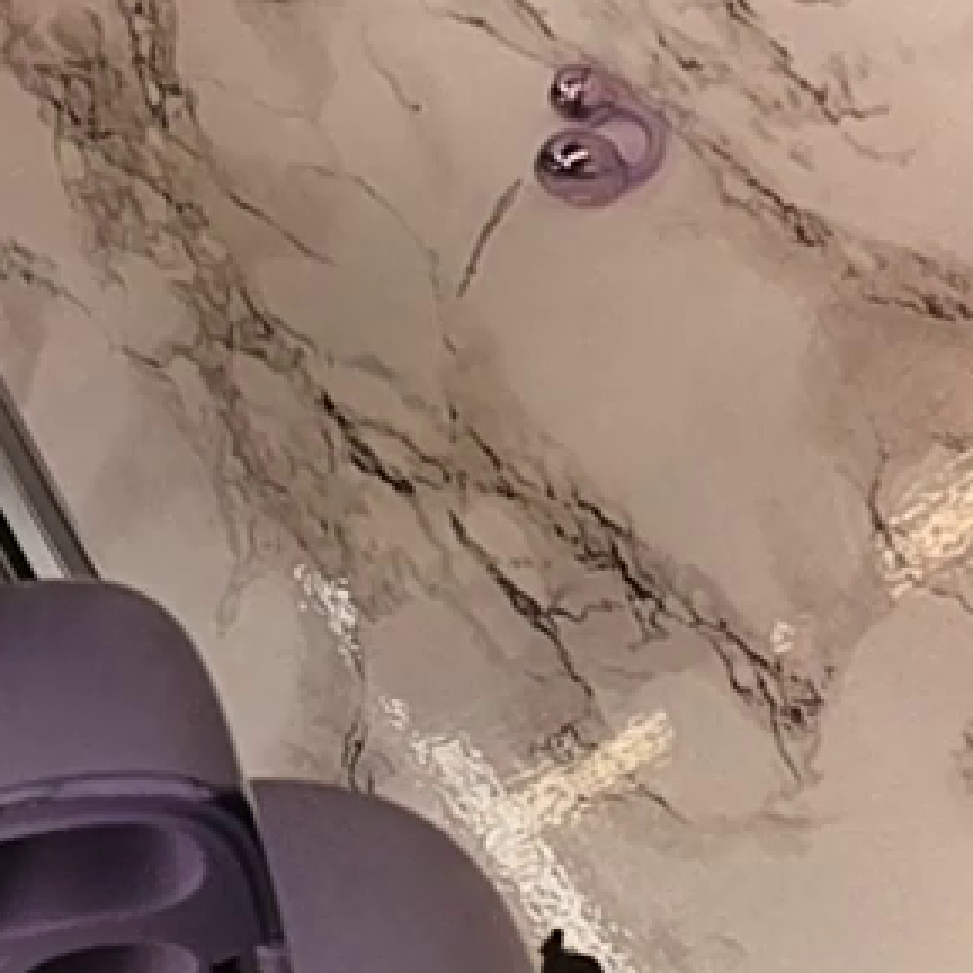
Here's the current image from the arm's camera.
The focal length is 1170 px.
<question>To pick up the glossy dark earbud located at (x=586, y=167), how wide is it across, in cm? Reply in plain English.</question>
<answer>It measures about 2.2 centimeters.</answer>
<question>From this vantage point, how far off is the glossy dark earbud located at (x=586, y=167), in cm? Reply in plain English.</question>
<answer>About 24.0 centimeters.</answer>
